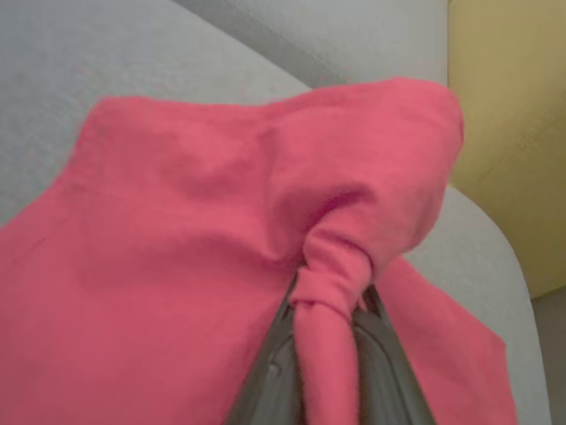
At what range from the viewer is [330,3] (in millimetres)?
564

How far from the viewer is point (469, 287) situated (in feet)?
0.983

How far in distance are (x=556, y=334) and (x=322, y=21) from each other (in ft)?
2.068

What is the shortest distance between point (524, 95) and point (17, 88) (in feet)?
1.788

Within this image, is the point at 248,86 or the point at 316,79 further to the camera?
the point at 316,79

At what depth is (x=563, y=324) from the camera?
48.2cm

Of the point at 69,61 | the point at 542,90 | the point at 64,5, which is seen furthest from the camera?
the point at 542,90

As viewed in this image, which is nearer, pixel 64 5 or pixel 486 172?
pixel 64 5

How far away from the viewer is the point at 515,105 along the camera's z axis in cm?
44.4

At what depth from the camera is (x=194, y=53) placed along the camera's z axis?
12.40 inches

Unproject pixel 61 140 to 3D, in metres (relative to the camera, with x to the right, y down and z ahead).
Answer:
(-0.120, -0.039, 0.201)

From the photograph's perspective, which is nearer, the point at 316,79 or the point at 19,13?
the point at 19,13

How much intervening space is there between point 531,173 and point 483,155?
7.6 cm

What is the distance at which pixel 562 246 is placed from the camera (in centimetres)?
42.4

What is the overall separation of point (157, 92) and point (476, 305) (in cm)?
32.4

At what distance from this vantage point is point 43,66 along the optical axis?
0.230m

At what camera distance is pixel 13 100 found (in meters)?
0.204

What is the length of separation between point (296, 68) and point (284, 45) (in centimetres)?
3.1

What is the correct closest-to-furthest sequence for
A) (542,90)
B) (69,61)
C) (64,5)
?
(69,61), (64,5), (542,90)

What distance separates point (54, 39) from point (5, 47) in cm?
3.3

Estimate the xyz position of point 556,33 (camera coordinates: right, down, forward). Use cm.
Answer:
(38.1, -25.3, 43.3)

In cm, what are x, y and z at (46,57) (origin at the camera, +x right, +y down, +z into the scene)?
(-15.0, -9.8, 23.6)

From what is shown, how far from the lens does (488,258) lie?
1.162 feet
